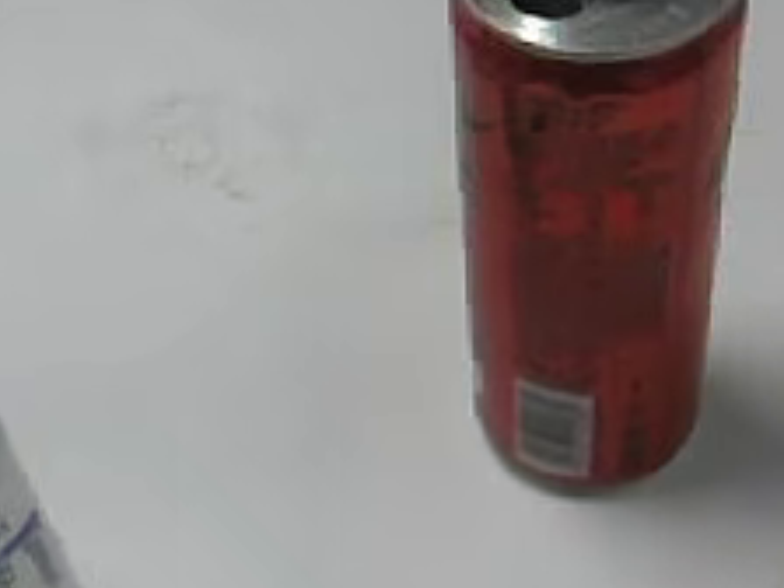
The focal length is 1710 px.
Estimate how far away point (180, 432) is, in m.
0.436
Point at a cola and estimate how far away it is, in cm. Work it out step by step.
Location: (600, 183)
Endpoints: (460, 183), (722, 183)
Span in pixels = 722 - 460 = 262 px
Physical span ~ 5.2 cm
Distance from the camera = focal length * physical span / span in pixels = 1710 * 5.2 / 262 = 33.9 cm
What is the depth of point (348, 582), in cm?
40.3
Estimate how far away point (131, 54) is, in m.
0.536
